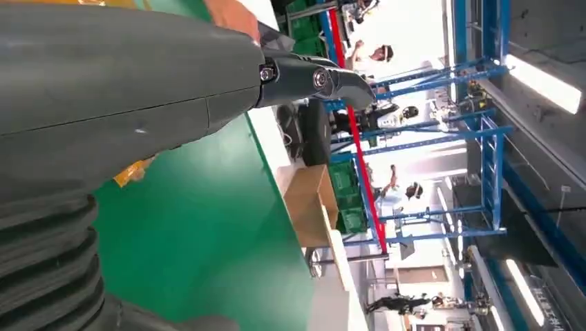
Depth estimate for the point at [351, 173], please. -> Maybe 281.3 centimetres.
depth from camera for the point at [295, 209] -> 95.3 centimetres.
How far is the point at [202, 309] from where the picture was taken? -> About 46.7 centimetres from the camera.
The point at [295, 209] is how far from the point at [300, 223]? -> approx 5.2 centimetres
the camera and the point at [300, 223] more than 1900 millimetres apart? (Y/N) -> N.
